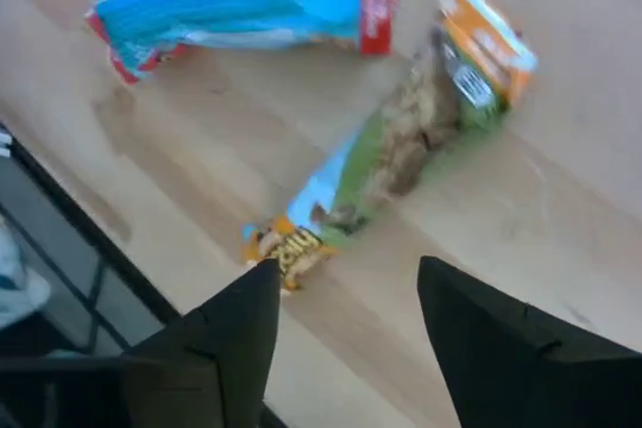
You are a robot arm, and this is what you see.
[request] Would you need to slide right to line up with the green-tan bar seen at (395, 161)? True or false?
[reply] True
[request] How much higher or lower than the tool line is the green-tan bar seen at (395, 161), as seen by the wrist camera in cm? Leave out the unit. Positive means up.
[reply] +3
